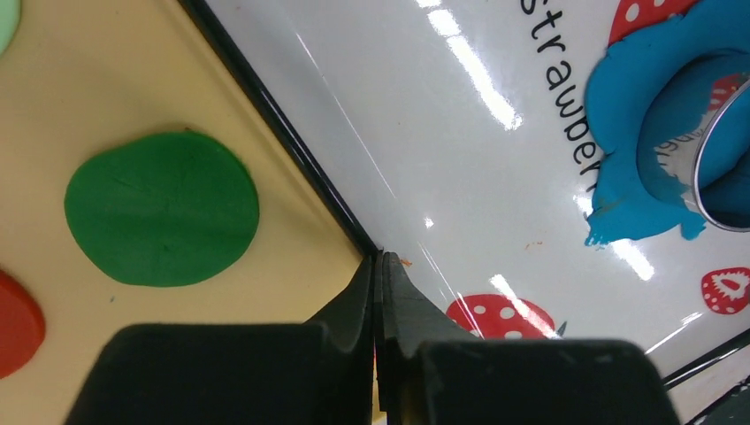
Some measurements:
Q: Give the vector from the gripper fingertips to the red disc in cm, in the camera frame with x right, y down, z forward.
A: (-13.7, 2.1, -0.5)
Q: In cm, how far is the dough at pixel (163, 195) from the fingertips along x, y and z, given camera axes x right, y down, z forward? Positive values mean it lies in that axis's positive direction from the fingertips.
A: (-7.8, -2.6, -1.3)
